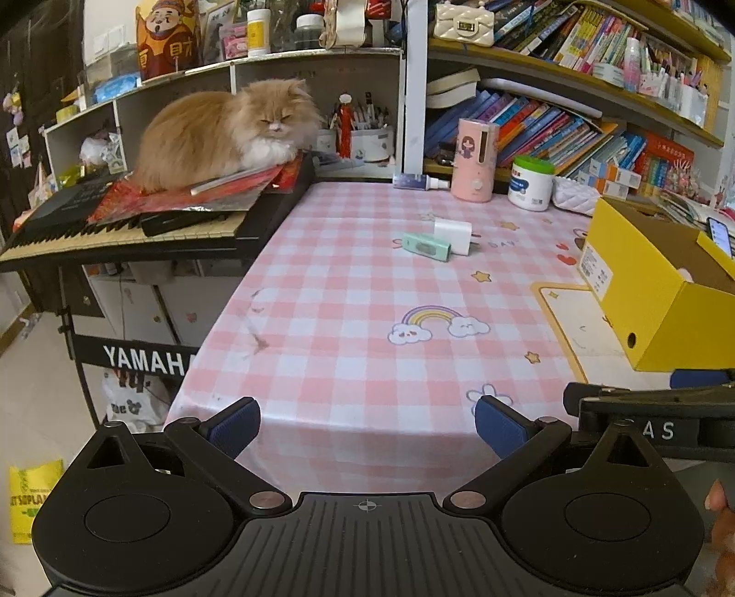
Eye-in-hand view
- the point at [377, 266] camera depth (centimeters): 44.7
- Euclidean distance the point at [219, 360] to the point at [93, 324] (centimeters): 176.1
- depth diff the point at [93, 324] - the point at [560, 431] (centimeters): 134.5
- distance from camera to the point at [420, 151] (centimeters): 68.2
